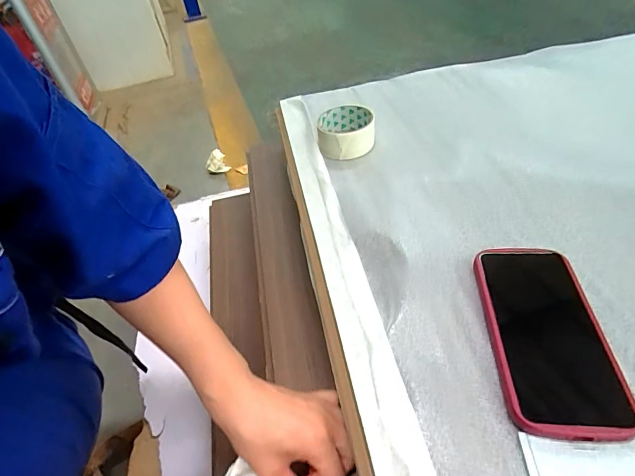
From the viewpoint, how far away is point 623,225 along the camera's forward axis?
0.407m

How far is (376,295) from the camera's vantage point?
371 mm

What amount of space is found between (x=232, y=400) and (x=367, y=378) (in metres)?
0.108

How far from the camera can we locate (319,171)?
526mm

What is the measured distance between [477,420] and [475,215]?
22.0 cm

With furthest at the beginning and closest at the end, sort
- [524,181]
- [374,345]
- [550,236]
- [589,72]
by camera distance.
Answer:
[589,72] → [524,181] → [550,236] → [374,345]

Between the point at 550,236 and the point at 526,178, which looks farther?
the point at 526,178

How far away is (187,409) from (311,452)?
0.326 meters

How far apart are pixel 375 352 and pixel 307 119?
0.454m

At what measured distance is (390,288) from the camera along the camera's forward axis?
1.208ft

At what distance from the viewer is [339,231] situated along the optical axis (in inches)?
17.29

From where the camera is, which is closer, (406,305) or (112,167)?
(112,167)

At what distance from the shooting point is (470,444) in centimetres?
27.0

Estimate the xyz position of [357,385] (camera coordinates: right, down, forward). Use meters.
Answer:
(0.031, 0.117, 0.312)

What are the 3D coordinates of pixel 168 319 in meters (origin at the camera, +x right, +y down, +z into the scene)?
(-0.121, 0.067, 0.320)

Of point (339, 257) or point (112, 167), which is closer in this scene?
point (112, 167)

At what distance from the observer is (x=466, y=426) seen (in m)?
0.279

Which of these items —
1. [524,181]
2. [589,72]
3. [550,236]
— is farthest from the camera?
[589,72]

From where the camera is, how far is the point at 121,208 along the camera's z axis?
11.22 inches

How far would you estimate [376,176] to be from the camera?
49.6 centimetres

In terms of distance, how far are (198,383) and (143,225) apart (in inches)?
5.26

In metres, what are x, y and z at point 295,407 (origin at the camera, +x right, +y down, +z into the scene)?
(-0.019, 0.141, 0.326)

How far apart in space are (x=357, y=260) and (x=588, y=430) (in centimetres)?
22.6
